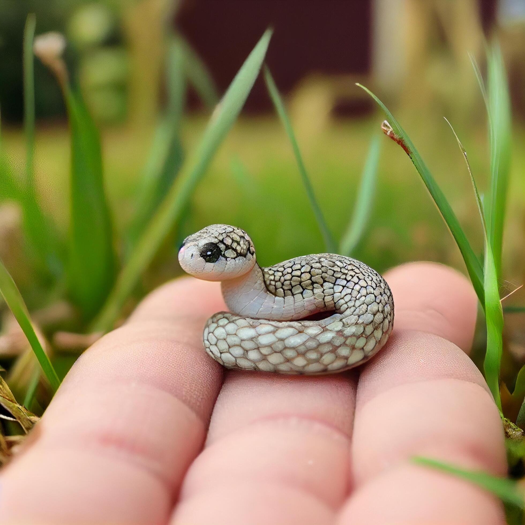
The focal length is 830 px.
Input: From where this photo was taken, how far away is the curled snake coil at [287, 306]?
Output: around 5.1 inches
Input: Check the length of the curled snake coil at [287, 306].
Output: around 1.3 inches
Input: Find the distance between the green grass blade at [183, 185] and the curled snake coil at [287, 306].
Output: around 1.7 inches
